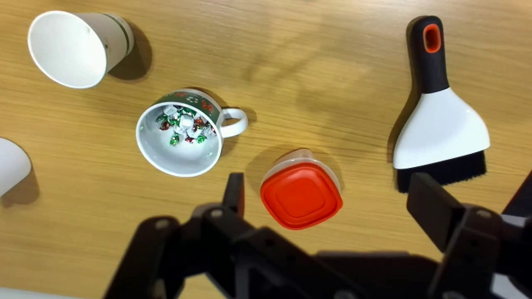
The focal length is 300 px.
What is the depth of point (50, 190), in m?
0.59
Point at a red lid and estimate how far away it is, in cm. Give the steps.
Pixel: (301, 195)
Edge pixels: (269, 212), (332, 180)
Span in pixels = sqrt((332 - 269)^2 + (212 - 180)^2) = 71 px
True span ≈ 11.3 cm
Depth = focal length * true span / span in pixels = 300 * 11.3 / 71 = 47.7 cm
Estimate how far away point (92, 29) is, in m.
0.34
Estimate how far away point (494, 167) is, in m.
0.52
